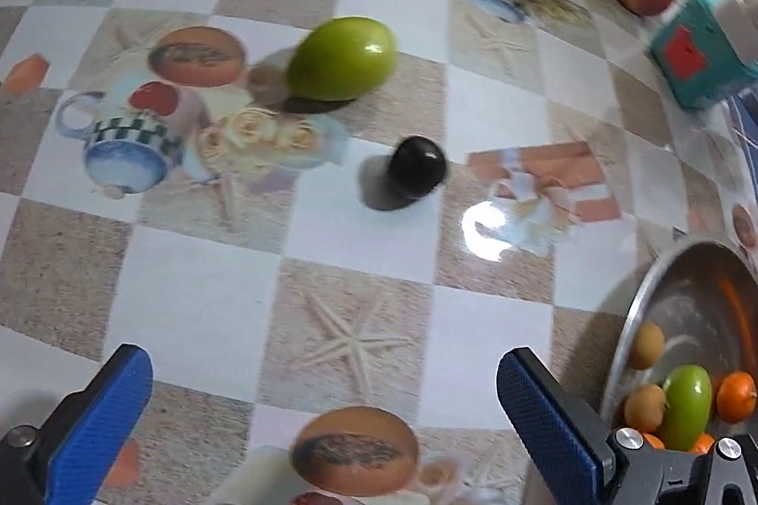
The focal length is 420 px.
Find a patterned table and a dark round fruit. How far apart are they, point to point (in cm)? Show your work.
Patterned table: pixel (192, 305), depth ≈ 16.3 cm
Dark round fruit: pixel (417, 169), depth ≈ 17.0 cm
Offset in the image plane ≈ 10.9 cm
Depth offset = 17.0 - 16.3 = 0.7 cm
Distance = √(offset in the image plane² + depth offset²) = √(10.9² + 0.7²) = 10.9 cm
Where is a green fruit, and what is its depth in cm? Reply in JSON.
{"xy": [342, 59], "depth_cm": 17.0}
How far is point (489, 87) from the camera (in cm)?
21.3
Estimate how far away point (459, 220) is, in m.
0.19
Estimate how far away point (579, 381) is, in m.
0.17
